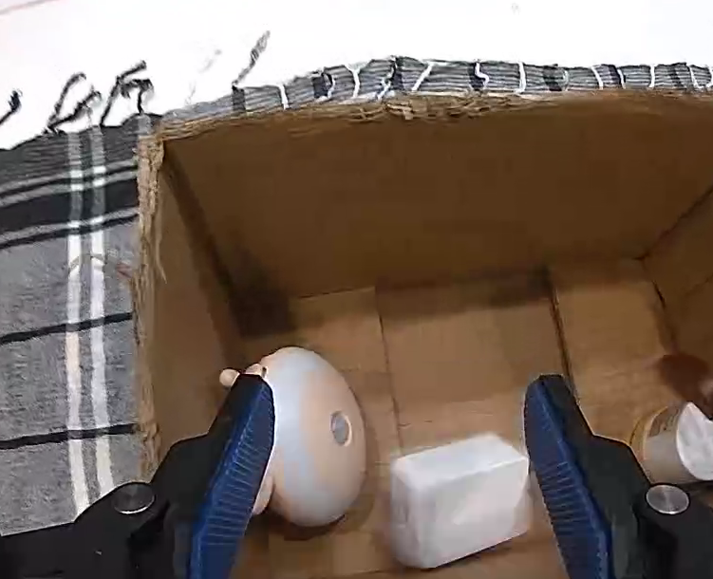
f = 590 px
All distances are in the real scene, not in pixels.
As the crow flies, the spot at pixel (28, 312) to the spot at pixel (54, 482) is 98 mm.
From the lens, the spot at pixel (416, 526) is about 220 mm away.
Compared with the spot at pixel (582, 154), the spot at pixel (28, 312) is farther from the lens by 105 mm.
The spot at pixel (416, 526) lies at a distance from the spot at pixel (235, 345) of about 106 mm.
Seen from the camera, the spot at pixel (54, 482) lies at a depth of 264 mm.
